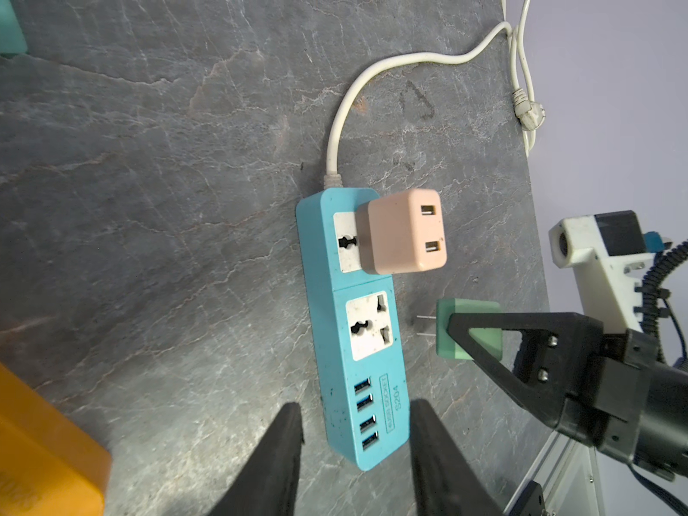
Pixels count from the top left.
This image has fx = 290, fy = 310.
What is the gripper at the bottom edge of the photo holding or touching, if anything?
It isn't holding anything.
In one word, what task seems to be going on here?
Plugging
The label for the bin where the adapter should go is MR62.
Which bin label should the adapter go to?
Bin MR62
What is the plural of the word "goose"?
The plural of "goose" is "geese".
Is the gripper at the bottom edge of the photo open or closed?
It is open
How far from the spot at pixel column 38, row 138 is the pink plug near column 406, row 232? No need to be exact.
165 millimetres
